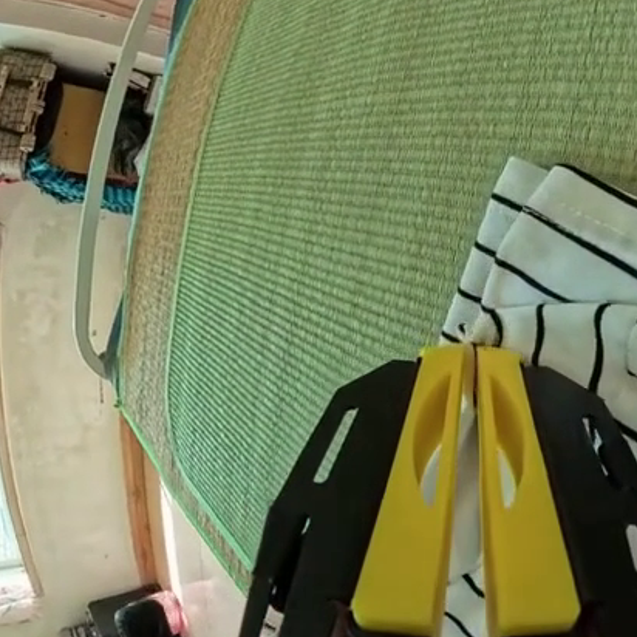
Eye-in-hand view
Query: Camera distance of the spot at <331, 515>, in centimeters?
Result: Its depth is about 7.3 cm.
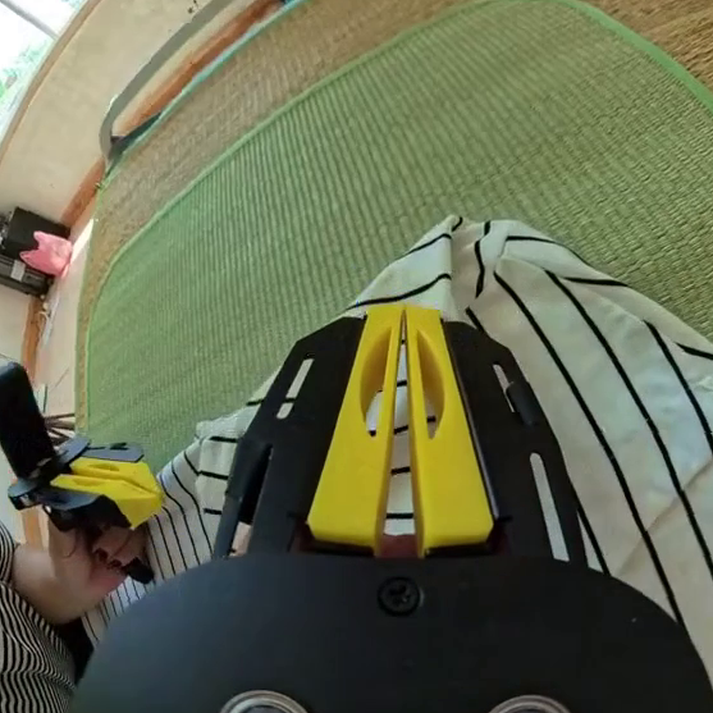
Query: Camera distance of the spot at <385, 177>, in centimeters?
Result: Its depth is about 22.9 cm.
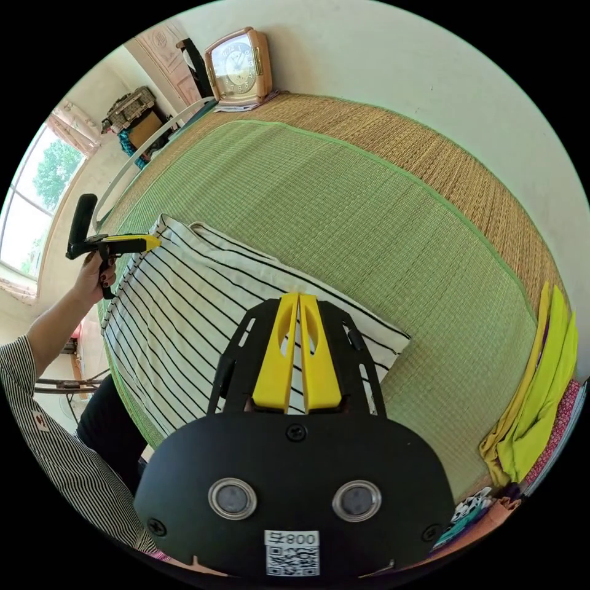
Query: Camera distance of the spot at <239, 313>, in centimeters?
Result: Its depth is about 21.0 cm.
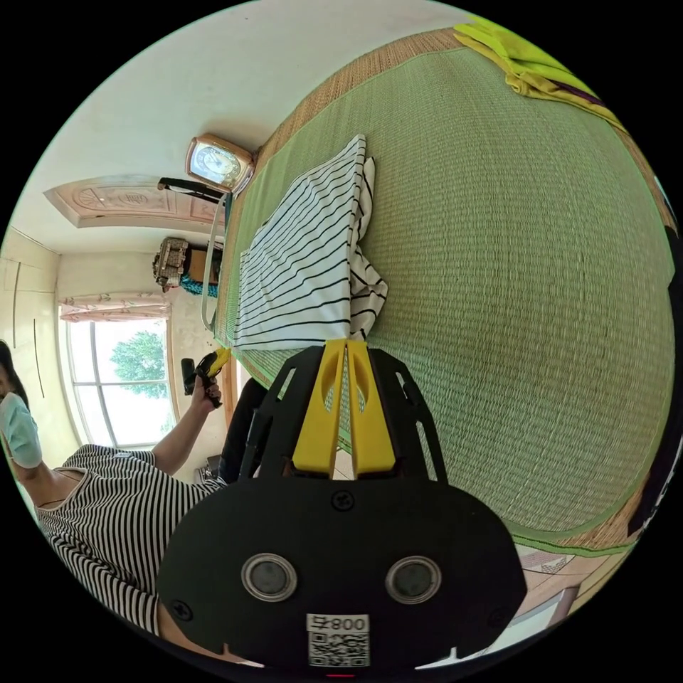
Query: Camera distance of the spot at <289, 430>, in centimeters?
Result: Its depth is about 6.8 cm.
